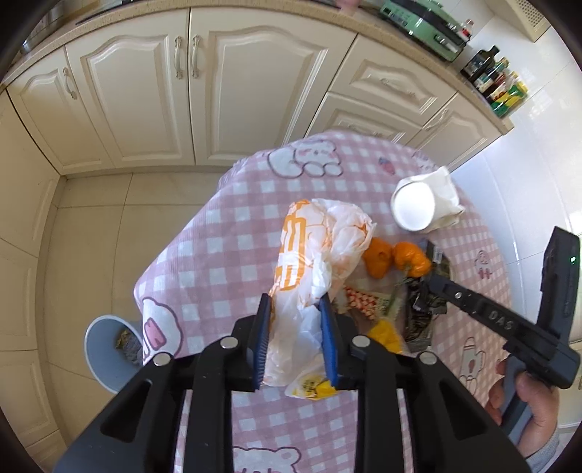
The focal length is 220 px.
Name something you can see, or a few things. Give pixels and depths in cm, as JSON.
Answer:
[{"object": "pink checked table", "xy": [226, 254], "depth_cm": 16.5}, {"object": "white-and-orange plastic bag", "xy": [313, 261], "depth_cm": 12.0}]

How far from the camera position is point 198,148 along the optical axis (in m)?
0.755

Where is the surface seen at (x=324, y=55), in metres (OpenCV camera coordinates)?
(0.082, -0.486, 0.426)

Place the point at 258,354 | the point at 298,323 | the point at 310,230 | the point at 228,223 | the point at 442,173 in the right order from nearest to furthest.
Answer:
the point at 258,354, the point at 298,323, the point at 310,230, the point at 228,223, the point at 442,173

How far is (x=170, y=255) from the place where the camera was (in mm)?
157

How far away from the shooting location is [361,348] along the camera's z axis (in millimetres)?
73

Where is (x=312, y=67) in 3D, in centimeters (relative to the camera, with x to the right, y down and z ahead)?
(5.3, -47.4, 46.7)

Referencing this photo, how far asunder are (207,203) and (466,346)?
351 millimetres

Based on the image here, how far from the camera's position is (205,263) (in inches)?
6.24

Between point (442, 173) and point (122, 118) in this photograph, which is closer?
point (442, 173)

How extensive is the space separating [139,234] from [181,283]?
852 millimetres

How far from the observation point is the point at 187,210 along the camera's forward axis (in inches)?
34.41

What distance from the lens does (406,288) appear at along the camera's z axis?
0.202 metres

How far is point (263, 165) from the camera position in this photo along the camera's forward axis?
19.9 cm

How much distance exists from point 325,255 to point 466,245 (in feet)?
0.891

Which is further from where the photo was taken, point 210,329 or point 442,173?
point 442,173

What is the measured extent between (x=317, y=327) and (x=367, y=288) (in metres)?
0.099

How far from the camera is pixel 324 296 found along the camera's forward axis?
0.365 feet
